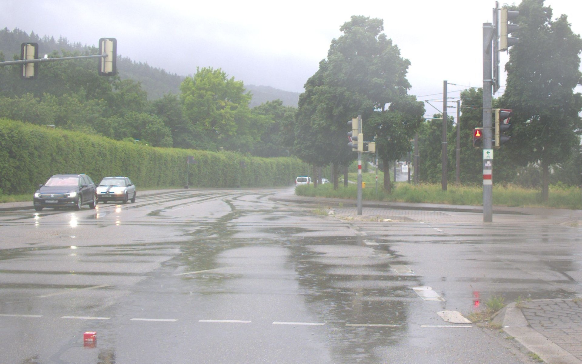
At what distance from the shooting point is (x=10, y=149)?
52.4m

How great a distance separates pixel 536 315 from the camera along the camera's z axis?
1005cm

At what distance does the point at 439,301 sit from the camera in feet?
38.6

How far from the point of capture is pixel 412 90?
5418cm

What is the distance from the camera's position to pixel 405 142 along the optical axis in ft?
175

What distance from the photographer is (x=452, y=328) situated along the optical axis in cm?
985

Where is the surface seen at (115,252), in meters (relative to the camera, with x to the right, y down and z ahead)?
(-3.17, 1.35, 18.97)

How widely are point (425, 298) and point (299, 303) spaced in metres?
1.52

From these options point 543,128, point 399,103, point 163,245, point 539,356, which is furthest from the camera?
point 399,103

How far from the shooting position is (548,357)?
833 cm

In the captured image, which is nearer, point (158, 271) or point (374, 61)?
point (158, 271)

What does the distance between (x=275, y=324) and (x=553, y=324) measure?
2.66m

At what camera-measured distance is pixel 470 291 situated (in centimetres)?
1309

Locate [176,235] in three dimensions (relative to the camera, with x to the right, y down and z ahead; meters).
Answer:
(-2.53, 1.28, 23.32)

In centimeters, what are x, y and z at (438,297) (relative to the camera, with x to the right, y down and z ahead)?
(175, 138, 1217)

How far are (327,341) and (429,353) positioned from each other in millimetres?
985

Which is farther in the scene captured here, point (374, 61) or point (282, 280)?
point (374, 61)

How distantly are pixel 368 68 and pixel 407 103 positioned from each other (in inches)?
133

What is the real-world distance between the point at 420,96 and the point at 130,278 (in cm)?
4045

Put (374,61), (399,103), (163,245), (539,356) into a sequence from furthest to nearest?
(399,103)
(374,61)
(163,245)
(539,356)

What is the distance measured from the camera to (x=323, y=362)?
26.8 feet

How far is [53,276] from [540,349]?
801 centimetres

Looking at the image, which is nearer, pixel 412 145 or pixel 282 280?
pixel 282 280
